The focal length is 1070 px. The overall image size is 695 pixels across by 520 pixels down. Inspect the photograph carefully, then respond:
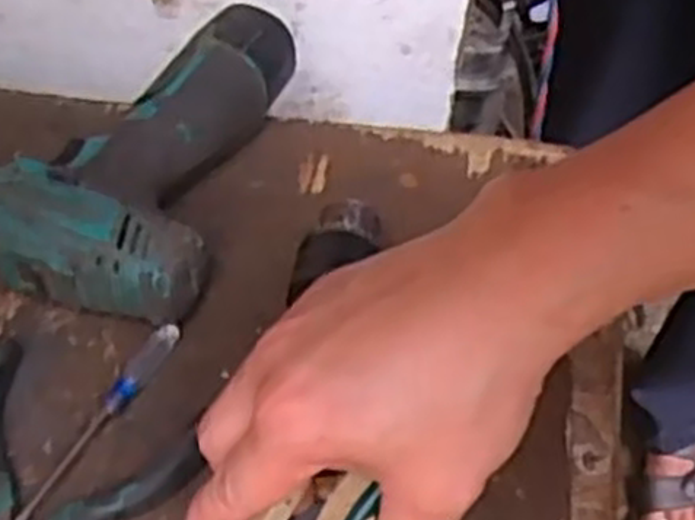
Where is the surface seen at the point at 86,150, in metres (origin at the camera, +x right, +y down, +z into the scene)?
(-0.132, -0.055, 0.542)

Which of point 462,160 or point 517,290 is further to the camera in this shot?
point 462,160

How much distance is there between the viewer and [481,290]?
31.4cm

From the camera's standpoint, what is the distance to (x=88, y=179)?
20.29 inches

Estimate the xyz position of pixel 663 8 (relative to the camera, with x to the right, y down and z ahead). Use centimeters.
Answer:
(23.0, -18.3, 80.7)

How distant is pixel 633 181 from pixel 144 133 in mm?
288

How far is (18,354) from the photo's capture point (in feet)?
1.642

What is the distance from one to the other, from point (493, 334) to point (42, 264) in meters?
0.256

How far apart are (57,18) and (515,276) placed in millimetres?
458

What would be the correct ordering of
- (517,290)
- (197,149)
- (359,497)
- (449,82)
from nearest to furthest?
1. (517,290)
2. (359,497)
3. (197,149)
4. (449,82)

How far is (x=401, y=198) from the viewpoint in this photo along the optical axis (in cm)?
57.2

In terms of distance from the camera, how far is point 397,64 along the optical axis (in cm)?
65.2

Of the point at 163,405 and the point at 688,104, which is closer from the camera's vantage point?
the point at 688,104

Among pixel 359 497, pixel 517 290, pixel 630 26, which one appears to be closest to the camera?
pixel 517 290

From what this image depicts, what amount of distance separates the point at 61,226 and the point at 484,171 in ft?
0.757

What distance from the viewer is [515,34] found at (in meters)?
1.310

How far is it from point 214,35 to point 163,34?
11.4cm

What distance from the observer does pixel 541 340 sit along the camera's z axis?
0.315 meters

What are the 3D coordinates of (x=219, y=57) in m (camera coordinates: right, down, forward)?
(-0.067, -0.104, 0.560)

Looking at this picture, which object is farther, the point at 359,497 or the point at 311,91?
the point at 311,91

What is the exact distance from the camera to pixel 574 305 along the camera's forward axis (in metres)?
0.314

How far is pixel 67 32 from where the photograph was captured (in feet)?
2.241

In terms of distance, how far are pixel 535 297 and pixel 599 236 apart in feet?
0.082
